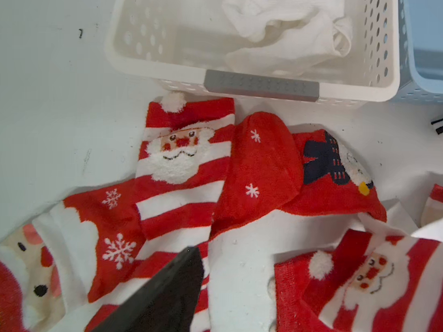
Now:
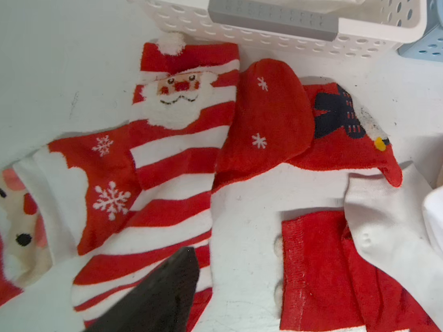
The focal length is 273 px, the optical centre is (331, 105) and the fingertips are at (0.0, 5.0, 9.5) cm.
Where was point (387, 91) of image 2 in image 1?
[372, 133]
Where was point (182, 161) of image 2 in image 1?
[183, 214]
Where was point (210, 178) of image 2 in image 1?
[207, 230]
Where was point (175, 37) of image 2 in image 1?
[177, 96]
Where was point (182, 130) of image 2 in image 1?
[183, 184]
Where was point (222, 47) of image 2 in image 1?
[219, 102]
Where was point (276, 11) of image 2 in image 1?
[264, 83]
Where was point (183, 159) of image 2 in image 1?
[183, 212]
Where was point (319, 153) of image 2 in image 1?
[307, 199]
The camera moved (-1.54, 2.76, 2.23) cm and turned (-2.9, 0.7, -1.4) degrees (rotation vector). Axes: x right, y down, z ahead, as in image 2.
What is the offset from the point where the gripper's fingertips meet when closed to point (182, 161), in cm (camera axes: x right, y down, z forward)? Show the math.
In image 1: (183, 214)
Lens distortion: small, but non-square pixels can throw off triangulation
Estimated depth ≈ 17.3 cm
Right of the camera ≈ -9.4 cm
Down from the camera ≈ 3.3 cm
From the fingertips = (right, down, depth) − fingertips = (-9.4, 3.3, 17.3) − (0.0, 5.0, 9.5) = (-9.4, -1.7, 7.8) cm
Between the fingers? no
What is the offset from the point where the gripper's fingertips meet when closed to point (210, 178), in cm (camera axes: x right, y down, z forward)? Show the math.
In image 1: (207, 230)
Lens distortion: small, but non-square pixels can throw off triangulation
Estimated depth ≈ 17.4 cm
Right of the camera ≈ -7.7 cm
Down from the camera ≈ 4.4 cm
From the fingertips = (right, down, depth) − fingertips = (-7.7, 4.4, 17.4) − (0.0, 5.0, 9.5) = (-7.7, -0.6, 7.9) cm
Between the fingers? no
